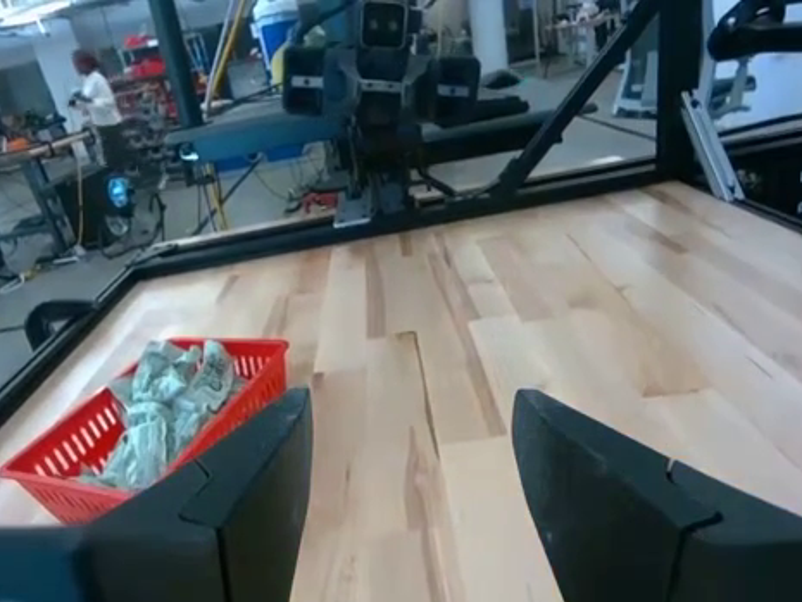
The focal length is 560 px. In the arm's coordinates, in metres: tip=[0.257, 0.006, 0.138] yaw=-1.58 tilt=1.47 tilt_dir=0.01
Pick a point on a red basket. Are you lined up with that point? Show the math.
Red basket: pixel (76, 445)
Where the gripper would land, going straight down: below the image
Error right in the image ~ -0.206 m
Error up in the image ~ 0.171 m
Image right, in the arm's axes = (cos(yaw), sin(yaw)) = (cos(-1.58), sin(-1.58)) = (-0.009, -1.000)
Image up, in the arm's axes = (-sin(yaw), cos(yaw)) = (1.000, -0.009)
Move = error right * image right + error up * image up = -0.206 * (-0.009, -1.000) + 0.171 * (1.000, -0.009) = (0.173, 0.204) m
Target = tip + move = (0.257, 0.006) + (0.173, 0.204) = (0.430, 0.210) m
Distance to move = sqrt(0.173**2 + 0.204**2) = 0.267 m
Lined up (within 0.02 m)? 0.267 >= 0.02, so no
